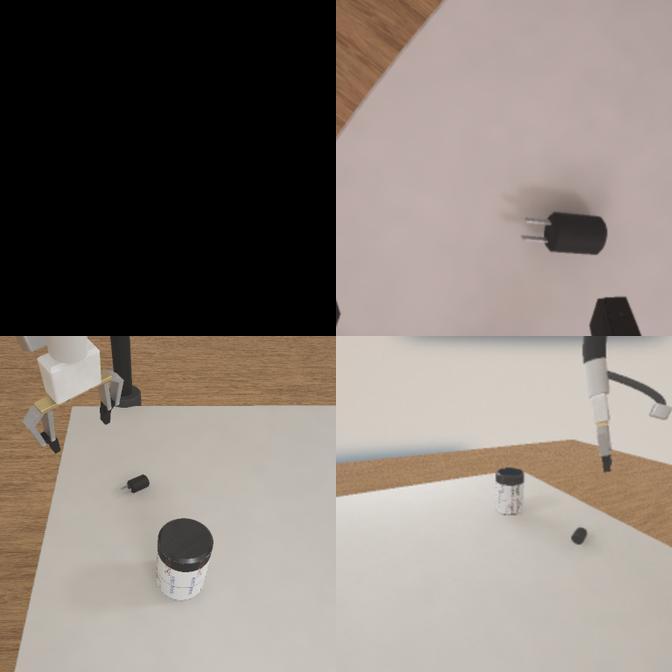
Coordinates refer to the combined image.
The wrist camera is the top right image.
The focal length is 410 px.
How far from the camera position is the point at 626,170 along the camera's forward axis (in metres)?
0.281

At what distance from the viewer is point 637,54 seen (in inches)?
10.35

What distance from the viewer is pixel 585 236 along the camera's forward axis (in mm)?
259

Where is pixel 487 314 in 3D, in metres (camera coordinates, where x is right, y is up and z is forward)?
(-0.012, -0.109, 0.290)

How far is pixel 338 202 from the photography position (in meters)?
0.254

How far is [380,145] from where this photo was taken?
25.1cm

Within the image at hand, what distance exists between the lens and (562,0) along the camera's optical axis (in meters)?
0.247

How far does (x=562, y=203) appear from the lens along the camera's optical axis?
0.279m

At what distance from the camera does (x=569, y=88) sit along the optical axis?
0.261 m

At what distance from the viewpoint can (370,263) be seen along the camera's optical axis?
0.267 m
